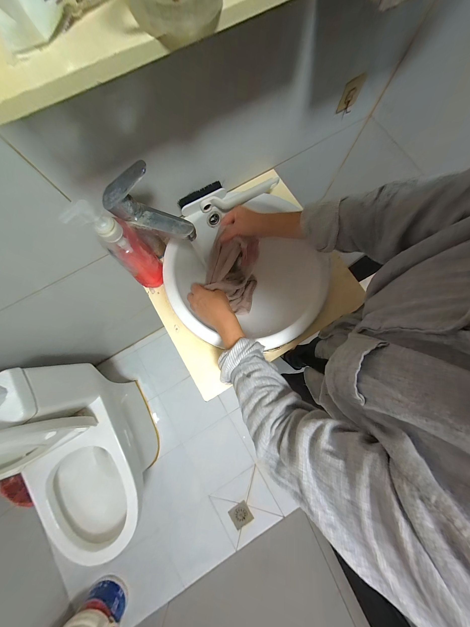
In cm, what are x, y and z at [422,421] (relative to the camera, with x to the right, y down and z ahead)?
(14.0, 8.1, 14.9)

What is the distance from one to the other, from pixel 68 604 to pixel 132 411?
2.942 ft

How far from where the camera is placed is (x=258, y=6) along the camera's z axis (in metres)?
0.18

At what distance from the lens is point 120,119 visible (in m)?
0.30

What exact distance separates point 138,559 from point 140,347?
3.702 feet

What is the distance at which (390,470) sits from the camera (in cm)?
15.1

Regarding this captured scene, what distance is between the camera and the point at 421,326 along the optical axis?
0.19m

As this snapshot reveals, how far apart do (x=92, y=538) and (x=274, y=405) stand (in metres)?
1.08

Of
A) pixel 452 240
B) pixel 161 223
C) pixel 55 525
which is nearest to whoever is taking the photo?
pixel 452 240

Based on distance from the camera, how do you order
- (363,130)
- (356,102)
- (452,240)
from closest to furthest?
(452,240)
(356,102)
(363,130)

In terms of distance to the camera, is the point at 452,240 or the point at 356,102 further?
the point at 356,102

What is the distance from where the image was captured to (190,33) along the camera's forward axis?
0.17 meters

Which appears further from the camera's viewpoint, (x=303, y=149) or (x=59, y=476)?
(x=59, y=476)

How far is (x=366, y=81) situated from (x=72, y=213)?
676 millimetres

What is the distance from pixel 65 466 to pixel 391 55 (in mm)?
1639

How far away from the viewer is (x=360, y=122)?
0.57 meters

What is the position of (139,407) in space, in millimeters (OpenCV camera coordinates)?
(-538, 524, 1125)

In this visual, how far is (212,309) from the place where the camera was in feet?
1.22

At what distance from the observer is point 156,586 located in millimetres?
1062

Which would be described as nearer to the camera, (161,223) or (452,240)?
(452,240)

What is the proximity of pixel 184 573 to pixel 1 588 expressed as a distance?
80.5 cm

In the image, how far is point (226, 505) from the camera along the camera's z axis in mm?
1143

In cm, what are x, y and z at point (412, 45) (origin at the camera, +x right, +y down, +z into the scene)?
(37.2, -56.2, 42.2)
